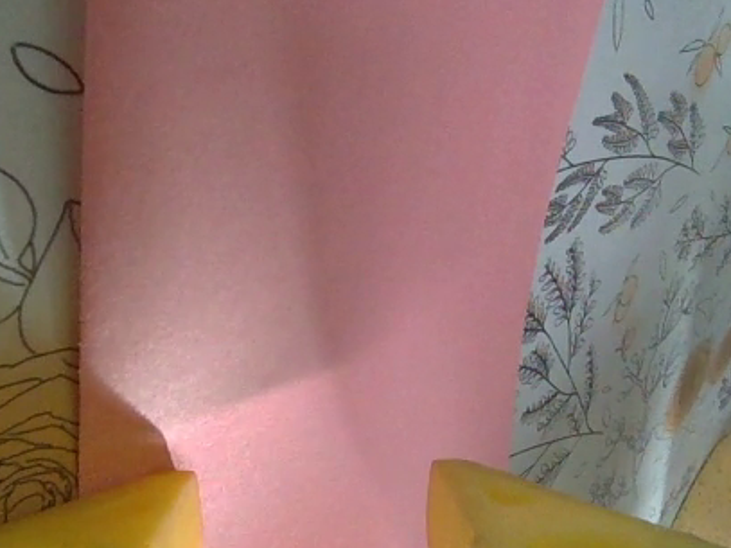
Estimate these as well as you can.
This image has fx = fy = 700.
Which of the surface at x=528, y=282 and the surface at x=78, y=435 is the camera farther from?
the surface at x=528, y=282
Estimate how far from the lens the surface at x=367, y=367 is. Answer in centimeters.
11.2cm
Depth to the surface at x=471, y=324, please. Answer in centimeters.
13.3cm
